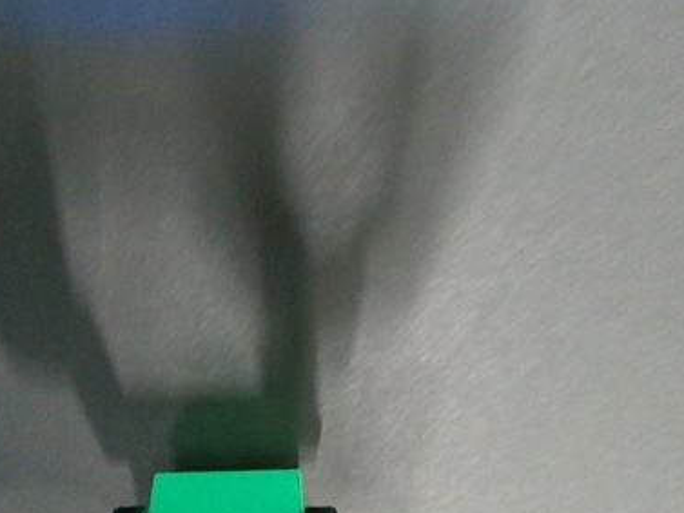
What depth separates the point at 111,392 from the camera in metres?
0.152

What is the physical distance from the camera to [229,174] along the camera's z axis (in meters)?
0.127

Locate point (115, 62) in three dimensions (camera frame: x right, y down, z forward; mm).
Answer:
(-37, -32, 115)

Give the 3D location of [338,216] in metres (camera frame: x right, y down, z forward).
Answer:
(-0.001, -0.007, 0.132)

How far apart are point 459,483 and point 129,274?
9.6 centimetres

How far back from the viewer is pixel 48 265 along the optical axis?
5.26 inches

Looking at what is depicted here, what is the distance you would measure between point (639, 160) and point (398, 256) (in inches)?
1.78

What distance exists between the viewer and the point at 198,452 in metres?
0.163

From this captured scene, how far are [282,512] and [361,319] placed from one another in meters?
0.045

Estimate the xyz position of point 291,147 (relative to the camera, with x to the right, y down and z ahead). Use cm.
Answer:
(-0.9, -1.9, 12.5)

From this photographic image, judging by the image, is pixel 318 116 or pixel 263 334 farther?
pixel 263 334

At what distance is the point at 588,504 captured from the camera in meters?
0.180

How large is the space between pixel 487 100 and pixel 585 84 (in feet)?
0.052

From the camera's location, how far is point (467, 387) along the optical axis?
15.7 cm

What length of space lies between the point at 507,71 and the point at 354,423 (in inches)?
3.26

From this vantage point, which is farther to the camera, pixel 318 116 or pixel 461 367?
pixel 461 367

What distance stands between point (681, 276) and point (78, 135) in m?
0.117

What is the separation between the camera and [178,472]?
6.54 inches

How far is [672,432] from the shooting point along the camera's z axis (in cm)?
16.8

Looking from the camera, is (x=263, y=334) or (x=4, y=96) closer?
(x=4, y=96)

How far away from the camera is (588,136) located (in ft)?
0.419
